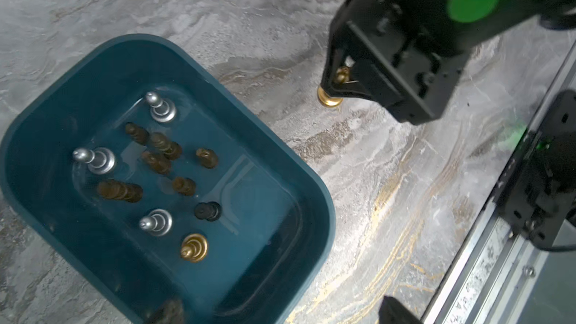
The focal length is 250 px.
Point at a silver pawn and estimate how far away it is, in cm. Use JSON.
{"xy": [163, 111], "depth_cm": 24.2}
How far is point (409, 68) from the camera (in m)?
0.123
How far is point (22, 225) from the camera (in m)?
0.226
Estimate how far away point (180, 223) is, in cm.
24.0
